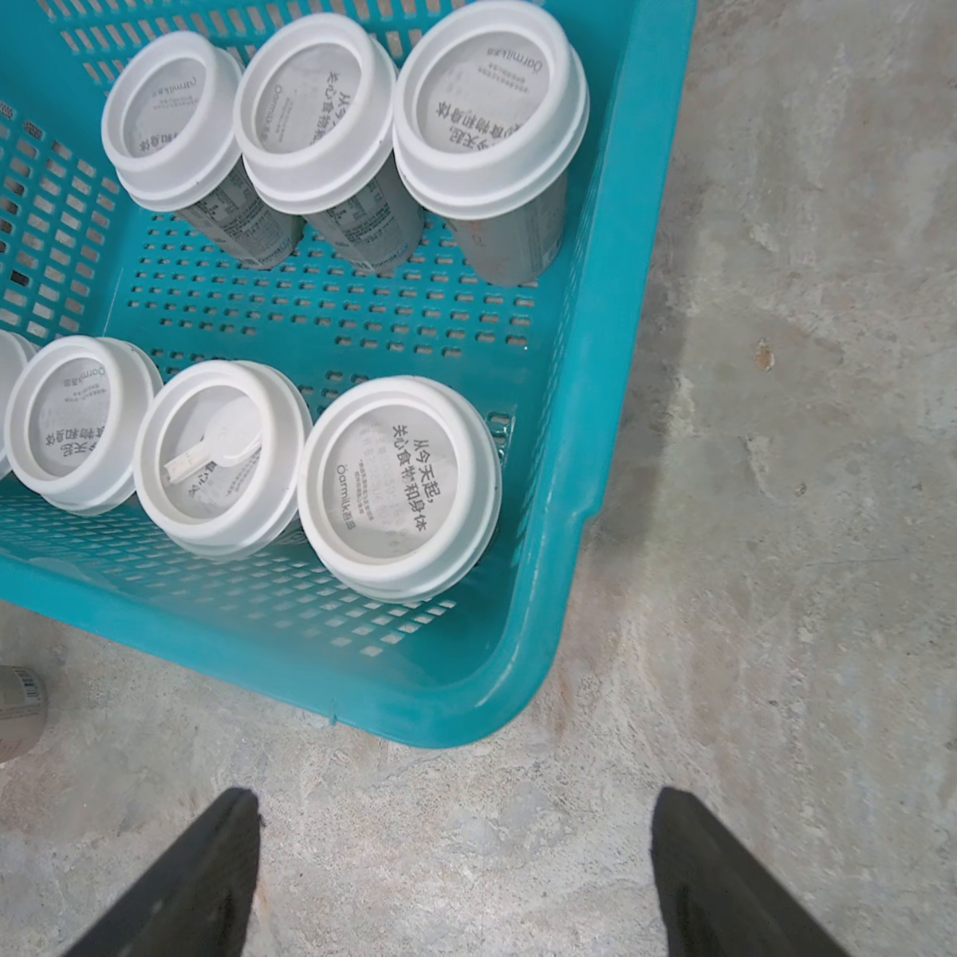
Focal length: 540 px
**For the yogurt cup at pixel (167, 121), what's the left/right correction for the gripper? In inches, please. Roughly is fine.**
left: 5

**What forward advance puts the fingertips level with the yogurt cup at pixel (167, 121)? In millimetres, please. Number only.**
227

